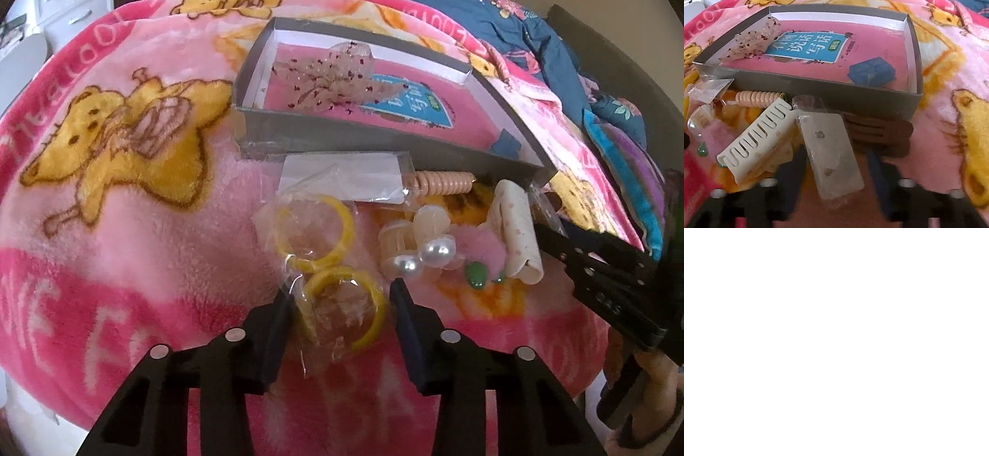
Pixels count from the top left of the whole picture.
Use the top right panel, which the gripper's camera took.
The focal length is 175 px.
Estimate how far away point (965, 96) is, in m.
0.181
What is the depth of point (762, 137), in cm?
11.6
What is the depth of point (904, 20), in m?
0.281
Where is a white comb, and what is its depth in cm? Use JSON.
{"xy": [754, 138], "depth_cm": 11.5}
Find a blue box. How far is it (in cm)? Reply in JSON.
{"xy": [871, 73], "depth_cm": 16.9}
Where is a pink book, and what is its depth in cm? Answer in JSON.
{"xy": [810, 48], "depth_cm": 24.8}
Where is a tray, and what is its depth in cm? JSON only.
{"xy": [810, 87], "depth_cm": 15.5}
